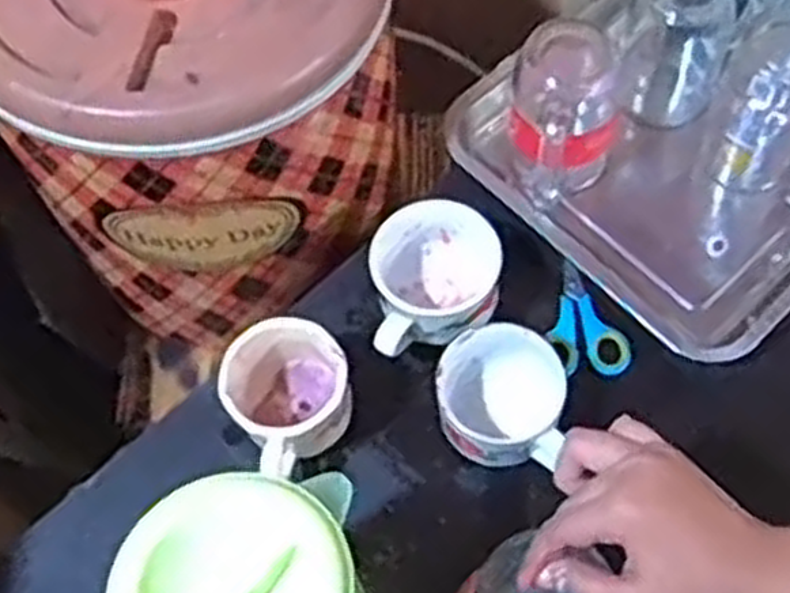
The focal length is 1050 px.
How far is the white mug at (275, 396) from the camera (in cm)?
68.5
